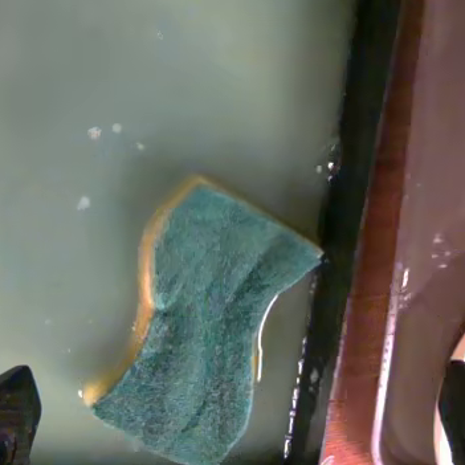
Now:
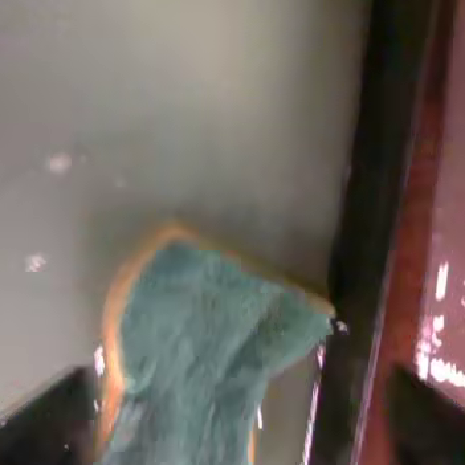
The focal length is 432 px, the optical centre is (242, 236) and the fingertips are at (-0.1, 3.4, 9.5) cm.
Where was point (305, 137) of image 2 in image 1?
[300, 113]
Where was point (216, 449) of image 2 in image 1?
[226, 356]
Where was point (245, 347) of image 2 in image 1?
[252, 273]
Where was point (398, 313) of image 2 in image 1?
[376, 257]
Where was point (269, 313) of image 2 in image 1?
[271, 246]
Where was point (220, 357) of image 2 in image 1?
[233, 280]
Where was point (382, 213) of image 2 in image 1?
[362, 176]
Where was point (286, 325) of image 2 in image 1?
[284, 256]
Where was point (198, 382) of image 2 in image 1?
[214, 300]
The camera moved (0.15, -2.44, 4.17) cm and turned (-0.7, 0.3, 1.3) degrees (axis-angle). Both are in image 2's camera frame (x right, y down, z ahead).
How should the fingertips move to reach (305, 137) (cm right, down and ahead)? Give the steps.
In image 1: (300, 113)
Lens distortion: small
Corrected for the turn = (300, 113) rotated by (0.7, -0.3, -1.3) degrees = (295, 106)
Disparity in y = 106 - 137 = -31 px
Pixels from centre = 106 - 236 = -130 px
Depth = (focal length * move down - pixels from centre * move ahead) / disparity = (432 * (-2.44) - (-130) * 4.17) / (-31) = (-1054.08 - (-542.1)) / (-31) = -511.98 / (-31) = 16.5 cm
Right of the camera = (x - centre x) * depth / focal length = (305 - 242) * 16.5 / 432 = 2.4 cm
Down from the camera = (y - centre y) * depth / focal length = (137 - 236) * 16.5 / 432 = -3.8 cm
From the fingertips = (right, down, depth) - fingertips = (2.4, -3.8, 16.5) - (-0.1, 3.4, 9.5) = (2.5, -7.2, 7.0) cm
Would the fingertips close on that exact spot? no
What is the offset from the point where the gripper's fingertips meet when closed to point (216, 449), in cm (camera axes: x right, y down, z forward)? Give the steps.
In image 1: (226, 356)
Lens distortion: small
Corrected for the turn = (226, 356) rotated by (0.7, -0.3, -1.3) degrees = (226, 351)
Disparity in y = 351 - 449 = -98 px
Pixels from centre = 351 - 236 = 115 px
Depth = (focal length * move down - pixels from centre * move ahead) / disparity = (432 * (-2.44) - 115 * 4.17) / (-98) = (-1054.08 - 479.55) / (-98) = -1533.63 / (-98) = 15.6 cm
Right of the camera = (x - centre x) * depth / focal length = (216 - 242) * 15.6 / 432 = -0.9 cm
Down from the camera = (y - centre y) * depth / focal length = (449 - 236) * 15.6 / 432 = 7.7 cm
From the fingertips = (right, down, depth) - fingertips = (-0.9, 7.7, 15.6) - (-0.1, 3.4, 9.5) = (-0.8, 4.3, 6.1) cm
Would the fingertips close on that exact spot? no
